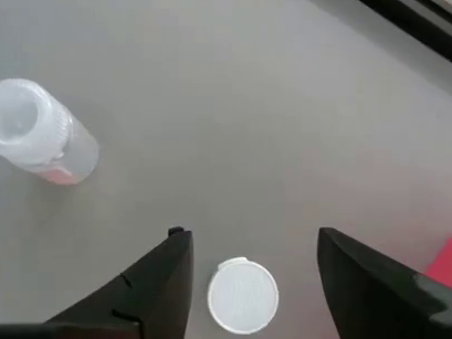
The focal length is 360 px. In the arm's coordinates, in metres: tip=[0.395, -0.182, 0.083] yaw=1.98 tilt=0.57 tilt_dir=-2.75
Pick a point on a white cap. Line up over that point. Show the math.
White cap: at (243, 292)
Where the gripper would land: (248, 258)
Offset right in the image ≈ -0.004 m
Offset up in the image ≈ -0.017 m
Image right, in the arm's axes = (cos(yaw), sin(yaw)) = (cos(1.98), sin(1.98)) = (-0.398, 0.917)
Image up, in the arm's axes = (-sin(yaw), cos(yaw)) = (-0.917, -0.398)
Move = offset right × image right + offset up × image up = -0.004 × (-0.398, 0.917) + (-0.017) × (-0.917, -0.398) = (0.017, 0.003) m
New position = tip + move = (0.395, -0.182) + (0.017, 0.003) = (0.412, -0.179) m
Distance to move = √(0.017² + 0.003²) = 0.017 m
Lined up before the move (within 0.02 m)? 0.017 < 0.02, so yes
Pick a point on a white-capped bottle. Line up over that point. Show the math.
White-capped bottle: at (27, 127)
Where the gripper would land: (248, 258)
Offset right in the image ≈ -0.091 m
Offset up in the image ≈ 0.049 m
Image right, in the arm's axes = (cos(yaw), sin(yaw)) = (cos(1.98), sin(1.98)) = (-0.398, 0.917)
Image up, in the arm's axes = (-sin(yaw), cos(yaw)) = (-0.917, -0.398)
Move = offset right × image right + offset up × image up = -0.091 × (-0.398, 0.917) + 0.049 × (-0.917, -0.398) = (-0.009, -0.103) m
New position = tip + move = (0.395, -0.182) + (-0.009, -0.103) = (0.386, -0.285) m
Distance to move = √((-0.009)² + (-0.103)²) = 0.103 m
Lined up before the move (within 0.02 m)? 0.103 ≥ 0.02, so no
